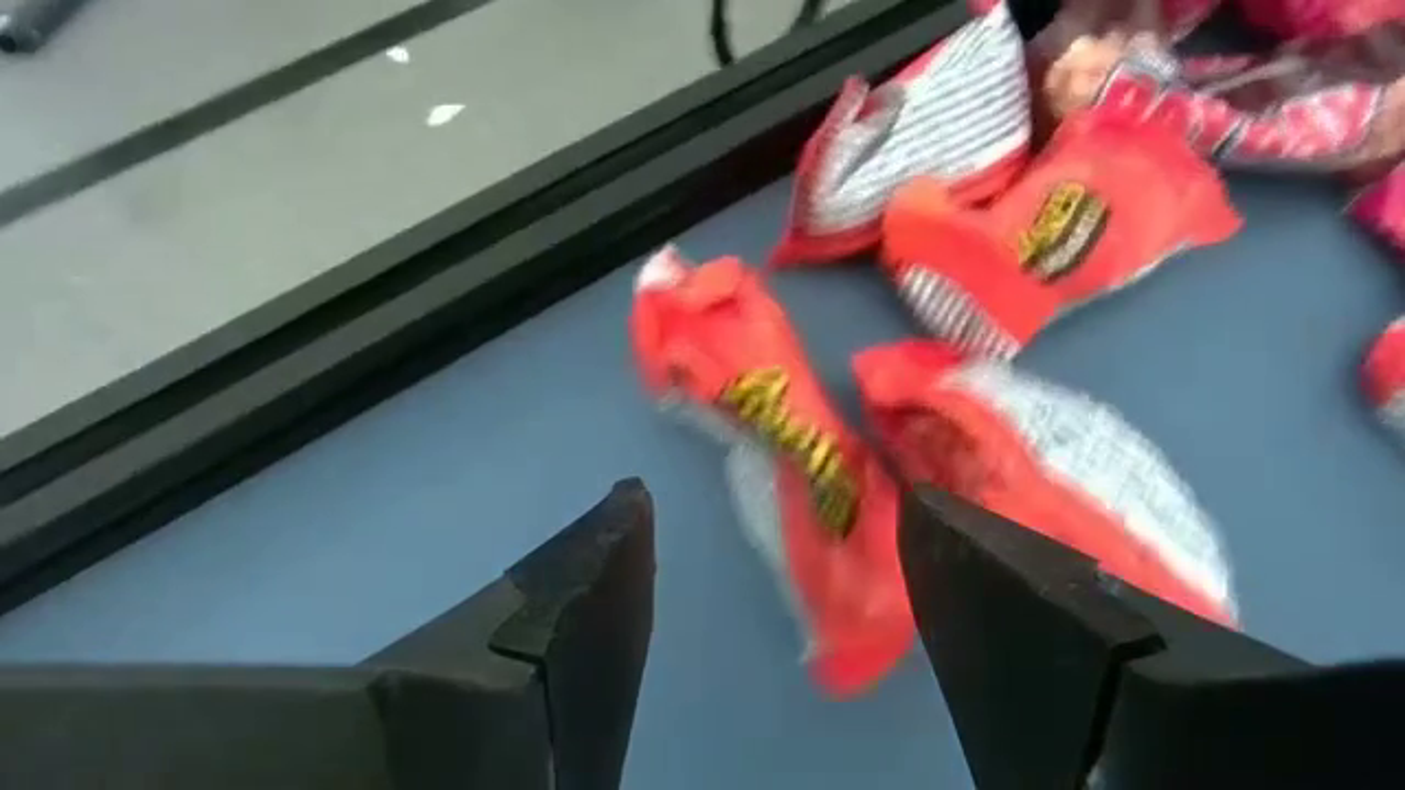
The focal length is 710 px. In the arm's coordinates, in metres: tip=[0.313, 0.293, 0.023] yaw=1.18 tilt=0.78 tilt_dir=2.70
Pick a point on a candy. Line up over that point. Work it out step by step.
Candy: pixel (773, 448)
Where the gripper would land: (760, 552)
Offset right in the image ≈ 0.001 m
Offset up in the image ≈ 0.014 m
Image right, in the arm's axes = (cos(yaw), sin(yaw)) = (cos(1.18), sin(1.18)) = (0.381, 0.925)
Image up, in the arm's axes = (-sin(yaw), cos(yaw)) = (-0.925, 0.381)
Move = offset right · image right + offset up · image up = 0.001 · (0.381, 0.925) + 0.014 · (-0.925, 0.381) = (-0.013, 0.006) m
Goal = tip + move = (0.313, 0.293) + (-0.013, 0.006) = (0.300, 0.299) m
Distance to move = √((-0.013)² + 0.006²) = 0.014 m
Lined up before the move (within 0.02 m)? 0.014 < 0.02, so yes
